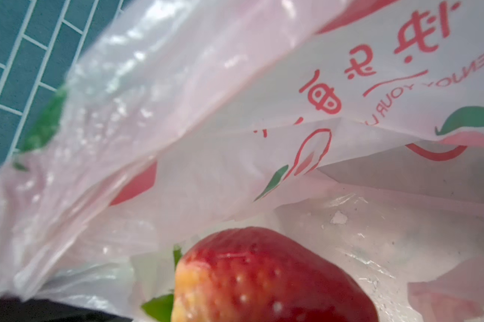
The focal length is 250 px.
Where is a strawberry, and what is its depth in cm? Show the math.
Position in the image: (274, 307)
Endpoints: (173, 310), (376, 310)
Size in the image = 376 - 173 = 203 px
Physical size: about 5.5 cm
Distance = focal length * physical size / size in the image = 250 * 5.5 / 203 = 6.8 cm
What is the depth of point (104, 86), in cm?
4.6
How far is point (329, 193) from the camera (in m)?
0.27
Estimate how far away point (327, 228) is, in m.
0.26
